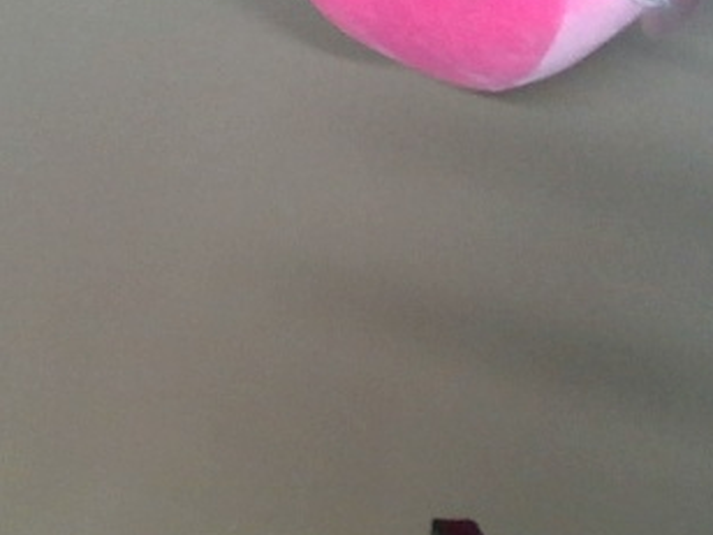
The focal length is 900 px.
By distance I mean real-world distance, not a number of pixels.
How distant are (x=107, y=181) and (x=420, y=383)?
0.745 feet

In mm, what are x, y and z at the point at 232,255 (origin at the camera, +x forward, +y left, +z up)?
(538, 76, 7)

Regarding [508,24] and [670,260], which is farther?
[670,260]

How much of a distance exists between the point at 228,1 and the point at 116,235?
155mm

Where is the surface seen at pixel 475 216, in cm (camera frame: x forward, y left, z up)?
(53.1, -6.7, 3.0)

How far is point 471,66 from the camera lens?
0.399 meters

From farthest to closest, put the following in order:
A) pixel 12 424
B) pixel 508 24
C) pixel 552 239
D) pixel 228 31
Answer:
1. pixel 12 424
2. pixel 552 239
3. pixel 228 31
4. pixel 508 24

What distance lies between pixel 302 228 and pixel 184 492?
0.661 feet

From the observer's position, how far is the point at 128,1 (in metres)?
0.487

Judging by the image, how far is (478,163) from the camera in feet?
1.708

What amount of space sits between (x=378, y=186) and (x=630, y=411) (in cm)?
20.8

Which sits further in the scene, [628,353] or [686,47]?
[628,353]

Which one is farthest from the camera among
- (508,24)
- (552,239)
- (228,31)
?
(552,239)

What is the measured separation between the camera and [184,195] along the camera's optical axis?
525 mm

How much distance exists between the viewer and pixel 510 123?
513 mm

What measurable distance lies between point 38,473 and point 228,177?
0.817ft

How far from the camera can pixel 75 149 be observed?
515 millimetres

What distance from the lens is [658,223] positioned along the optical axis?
0.534 m

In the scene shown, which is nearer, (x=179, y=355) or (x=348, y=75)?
(x=348, y=75)

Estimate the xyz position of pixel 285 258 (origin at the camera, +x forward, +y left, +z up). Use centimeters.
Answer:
(53.9, 4.3, 0.6)

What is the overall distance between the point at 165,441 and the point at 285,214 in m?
0.175

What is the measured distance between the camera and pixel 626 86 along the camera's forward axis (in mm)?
508

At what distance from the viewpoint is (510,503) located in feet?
1.955
